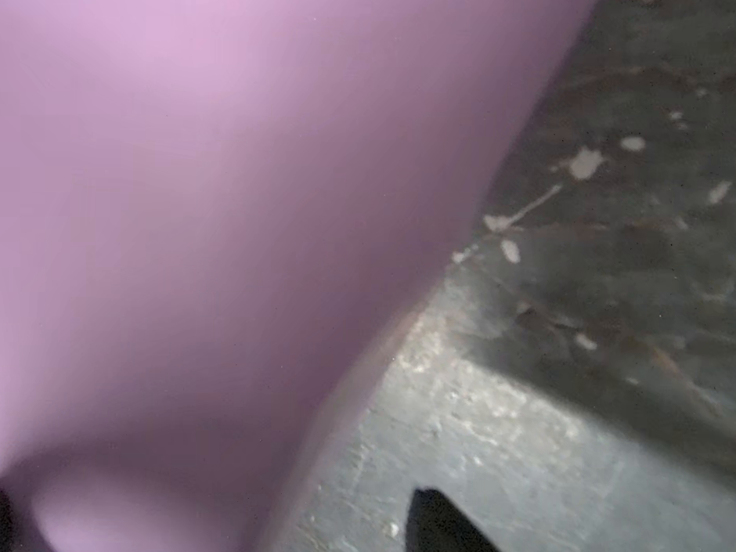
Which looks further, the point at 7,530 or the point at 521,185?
the point at 521,185

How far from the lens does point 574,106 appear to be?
0.108 metres

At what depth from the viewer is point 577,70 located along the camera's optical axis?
0.347 feet

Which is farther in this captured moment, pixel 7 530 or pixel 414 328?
pixel 414 328

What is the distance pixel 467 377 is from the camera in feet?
0.433

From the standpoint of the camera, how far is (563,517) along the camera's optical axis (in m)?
0.136

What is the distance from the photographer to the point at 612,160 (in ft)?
0.359

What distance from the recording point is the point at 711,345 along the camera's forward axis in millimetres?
116

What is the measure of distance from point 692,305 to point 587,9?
53 mm

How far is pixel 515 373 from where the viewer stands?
12.8 cm

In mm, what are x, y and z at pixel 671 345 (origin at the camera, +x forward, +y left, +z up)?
(118, -52, -11)

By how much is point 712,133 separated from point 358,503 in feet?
0.361

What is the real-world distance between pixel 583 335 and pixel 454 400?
0.030 m

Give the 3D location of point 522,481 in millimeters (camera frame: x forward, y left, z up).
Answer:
(137, -31, -41)

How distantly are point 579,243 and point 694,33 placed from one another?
3.7 cm

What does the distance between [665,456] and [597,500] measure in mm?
16

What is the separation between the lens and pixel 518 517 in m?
0.140

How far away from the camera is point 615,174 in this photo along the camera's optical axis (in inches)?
4.34

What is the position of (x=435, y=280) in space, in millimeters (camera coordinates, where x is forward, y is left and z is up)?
(125, -13, 0)

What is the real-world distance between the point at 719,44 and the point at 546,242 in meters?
0.039
